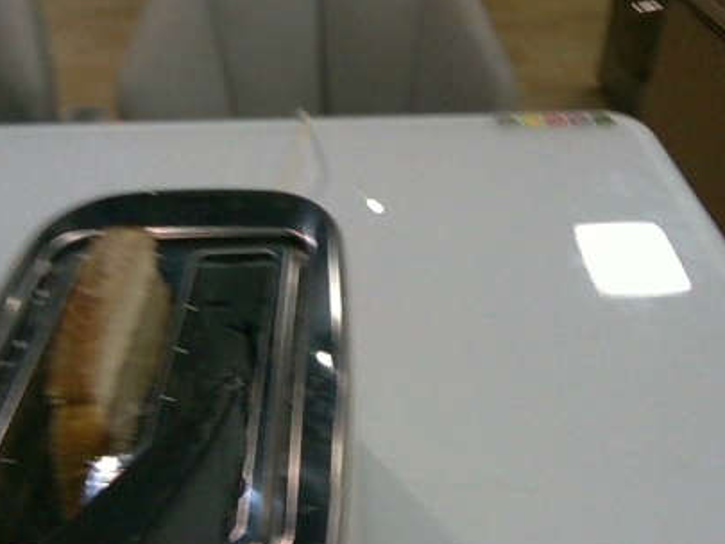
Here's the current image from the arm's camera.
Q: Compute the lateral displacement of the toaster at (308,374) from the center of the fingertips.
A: Left: 5.4 cm.
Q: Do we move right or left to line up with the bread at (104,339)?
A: Left.
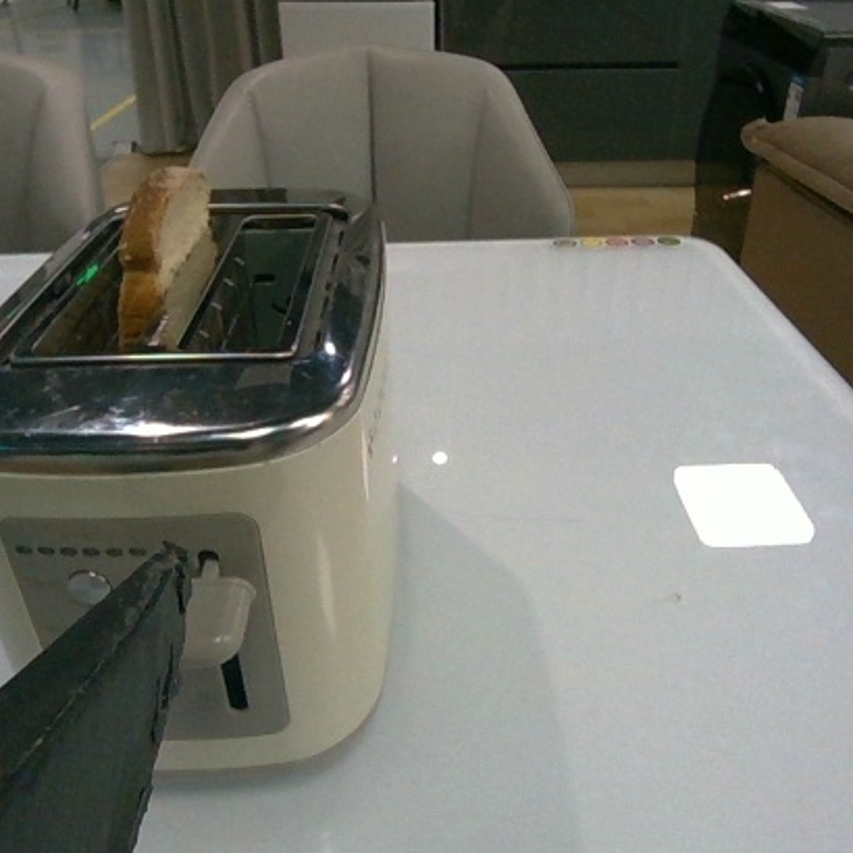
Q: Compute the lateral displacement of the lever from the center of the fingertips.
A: Left: 7.2 cm.
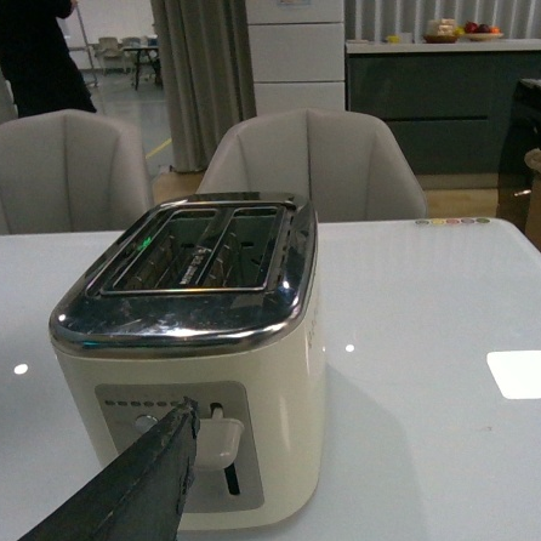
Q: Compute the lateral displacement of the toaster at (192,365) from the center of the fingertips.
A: Left: 8.4 cm.
